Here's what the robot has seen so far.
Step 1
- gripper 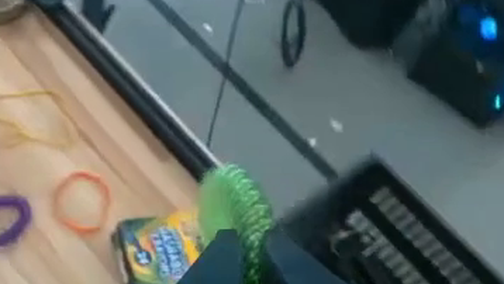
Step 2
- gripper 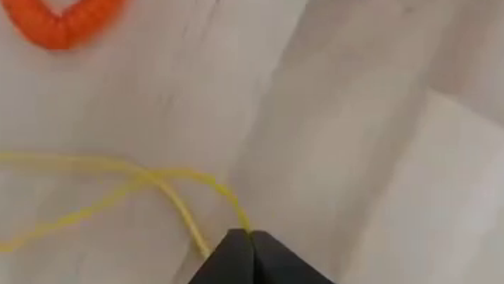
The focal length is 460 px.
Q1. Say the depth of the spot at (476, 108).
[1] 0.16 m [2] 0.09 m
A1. 1

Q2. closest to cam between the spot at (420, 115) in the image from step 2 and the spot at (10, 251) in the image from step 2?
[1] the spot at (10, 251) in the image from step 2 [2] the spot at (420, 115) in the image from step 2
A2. 1

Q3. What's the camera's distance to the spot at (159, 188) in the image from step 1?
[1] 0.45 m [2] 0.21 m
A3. 1

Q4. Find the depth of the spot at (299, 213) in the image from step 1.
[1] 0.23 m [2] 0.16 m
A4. 1

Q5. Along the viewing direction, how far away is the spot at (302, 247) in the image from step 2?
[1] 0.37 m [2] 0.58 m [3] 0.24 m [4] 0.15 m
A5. 4

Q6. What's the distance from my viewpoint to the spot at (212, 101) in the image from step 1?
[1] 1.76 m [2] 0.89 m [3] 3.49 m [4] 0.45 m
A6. 1

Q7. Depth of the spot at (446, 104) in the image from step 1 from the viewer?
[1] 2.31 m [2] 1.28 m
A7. 1

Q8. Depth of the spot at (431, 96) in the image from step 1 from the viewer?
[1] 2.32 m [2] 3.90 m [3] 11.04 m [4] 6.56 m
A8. 1

